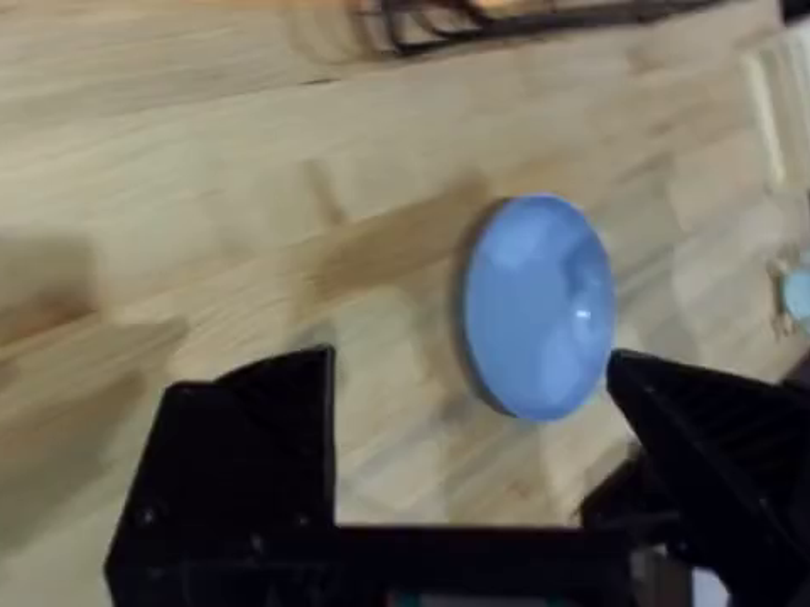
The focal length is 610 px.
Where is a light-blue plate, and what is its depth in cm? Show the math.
Position in the image: (537, 297)
Endpoints: (538, 194), (538, 420)
Apparent span = 420 − 194 = 226 px
Physical span ≈ 17.7 cm
Depth = focal length × physical span ÷ apparent span = 610 × 17.7 ÷ 226 = 47.8 cm
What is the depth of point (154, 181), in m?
0.325
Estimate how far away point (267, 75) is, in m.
0.363
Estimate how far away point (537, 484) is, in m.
0.505
